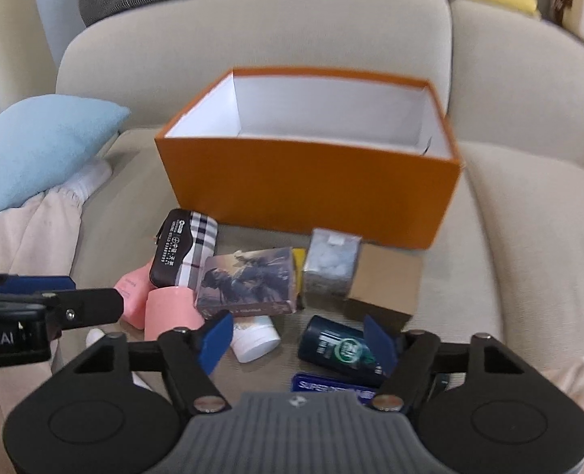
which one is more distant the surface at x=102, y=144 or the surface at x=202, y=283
The surface at x=102, y=144
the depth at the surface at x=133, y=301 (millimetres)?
Roughly 245 mm
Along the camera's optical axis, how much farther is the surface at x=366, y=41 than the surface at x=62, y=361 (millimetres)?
Roughly 201 mm
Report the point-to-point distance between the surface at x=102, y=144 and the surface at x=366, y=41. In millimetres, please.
Roughly 474 mm
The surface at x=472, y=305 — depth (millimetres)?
Roughly 251 mm
